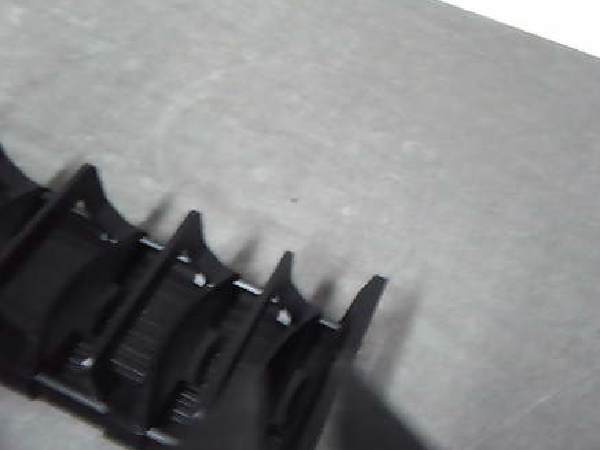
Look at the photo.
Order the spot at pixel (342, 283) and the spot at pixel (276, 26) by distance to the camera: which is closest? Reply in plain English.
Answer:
Of the spot at pixel (342, 283) and the spot at pixel (276, 26), the shallower in depth is the spot at pixel (342, 283).
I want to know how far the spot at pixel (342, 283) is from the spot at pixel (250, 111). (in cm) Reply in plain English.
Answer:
From the spot at pixel (342, 283) to the spot at pixel (250, 111) it is 16.5 centimetres.
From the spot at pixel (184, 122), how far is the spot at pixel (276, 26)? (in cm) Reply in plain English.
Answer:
The actual distance between the spot at pixel (184, 122) and the spot at pixel (276, 26) is close to 14.2 centimetres.
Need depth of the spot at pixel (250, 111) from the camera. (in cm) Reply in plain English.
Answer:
The estimated depth of the spot at pixel (250, 111) from the camera is 48.6 centimetres.
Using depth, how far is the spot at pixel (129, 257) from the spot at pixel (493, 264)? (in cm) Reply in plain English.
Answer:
The distance from the spot at pixel (129, 257) to the spot at pixel (493, 264) is 24.3 centimetres.
